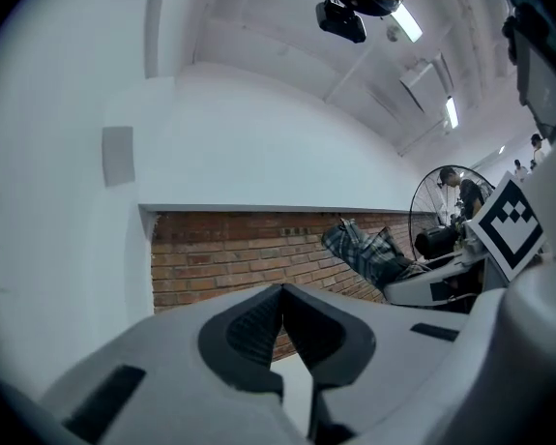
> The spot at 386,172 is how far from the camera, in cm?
164.2 centimeters
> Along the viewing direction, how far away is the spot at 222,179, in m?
0.664 meters
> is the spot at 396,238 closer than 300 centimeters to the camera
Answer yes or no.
yes
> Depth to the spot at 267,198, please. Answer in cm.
73.6 centimeters
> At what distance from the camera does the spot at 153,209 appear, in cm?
54.3 centimeters
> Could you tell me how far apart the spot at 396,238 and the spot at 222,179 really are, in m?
1.921 meters
